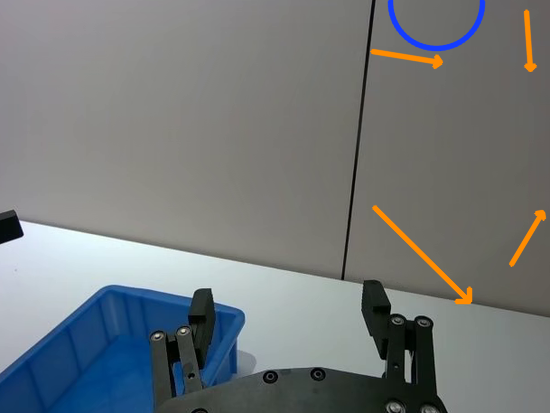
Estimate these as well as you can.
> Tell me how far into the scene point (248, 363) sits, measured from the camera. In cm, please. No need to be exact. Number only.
41
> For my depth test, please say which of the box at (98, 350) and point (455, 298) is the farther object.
point (455, 298)
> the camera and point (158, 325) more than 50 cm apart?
nope
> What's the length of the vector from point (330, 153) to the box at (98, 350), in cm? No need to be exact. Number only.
38
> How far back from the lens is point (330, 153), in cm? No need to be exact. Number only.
50
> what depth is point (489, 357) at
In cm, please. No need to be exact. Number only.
42
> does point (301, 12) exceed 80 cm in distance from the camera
nope
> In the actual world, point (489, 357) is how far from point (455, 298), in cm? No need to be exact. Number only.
12
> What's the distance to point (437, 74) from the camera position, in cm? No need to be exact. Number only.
43
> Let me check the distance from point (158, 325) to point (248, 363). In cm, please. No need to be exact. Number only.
11
